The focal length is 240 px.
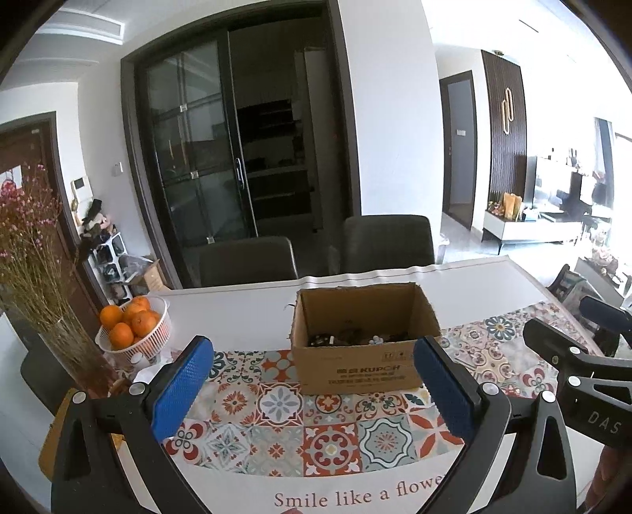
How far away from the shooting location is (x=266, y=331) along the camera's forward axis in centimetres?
58.6

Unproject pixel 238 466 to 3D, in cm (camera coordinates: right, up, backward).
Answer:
(-12.5, -32.9, -29.0)

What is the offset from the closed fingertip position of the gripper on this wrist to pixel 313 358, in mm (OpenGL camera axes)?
(1, -100, -219)

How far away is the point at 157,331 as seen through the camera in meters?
0.515

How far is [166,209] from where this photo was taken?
1.538 metres

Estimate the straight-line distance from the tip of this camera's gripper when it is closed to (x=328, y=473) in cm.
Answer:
31.9

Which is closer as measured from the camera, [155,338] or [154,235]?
[155,338]

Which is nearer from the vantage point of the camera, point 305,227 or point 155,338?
point 155,338

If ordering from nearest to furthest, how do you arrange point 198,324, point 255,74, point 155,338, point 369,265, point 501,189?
1. point 155,338
2. point 198,324
3. point 369,265
4. point 501,189
5. point 255,74

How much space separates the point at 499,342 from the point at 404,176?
1230 millimetres

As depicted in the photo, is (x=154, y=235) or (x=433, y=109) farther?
(x=154, y=235)

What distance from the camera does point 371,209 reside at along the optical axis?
1497 millimetres

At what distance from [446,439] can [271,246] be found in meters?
0.729

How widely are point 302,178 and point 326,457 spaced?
10.716 ft

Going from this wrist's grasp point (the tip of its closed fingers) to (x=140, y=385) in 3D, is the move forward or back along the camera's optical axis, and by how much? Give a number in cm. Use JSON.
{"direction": "back", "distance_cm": 6.5}

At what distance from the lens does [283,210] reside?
3373mm

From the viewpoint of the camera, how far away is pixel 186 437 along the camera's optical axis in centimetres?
33.1

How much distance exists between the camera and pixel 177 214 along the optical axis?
159.1cm

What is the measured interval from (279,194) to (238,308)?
9.366 ft

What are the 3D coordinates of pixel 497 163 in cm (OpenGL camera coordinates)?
(204.9, 117.3, -192.7)

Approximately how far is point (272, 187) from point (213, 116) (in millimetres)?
1976

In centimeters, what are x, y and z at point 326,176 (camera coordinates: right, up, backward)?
(8.8, 63.9, -159.3)

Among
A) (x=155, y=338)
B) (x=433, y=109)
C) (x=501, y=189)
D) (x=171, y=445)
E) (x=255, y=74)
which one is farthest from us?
(x=255, y=74)

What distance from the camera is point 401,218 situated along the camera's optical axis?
0.890m

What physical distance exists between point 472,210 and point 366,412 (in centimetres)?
306.2

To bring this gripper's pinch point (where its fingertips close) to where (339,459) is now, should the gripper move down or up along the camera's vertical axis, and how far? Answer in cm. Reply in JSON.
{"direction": "down", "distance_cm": 26.8}

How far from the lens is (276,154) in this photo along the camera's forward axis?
3.110 m
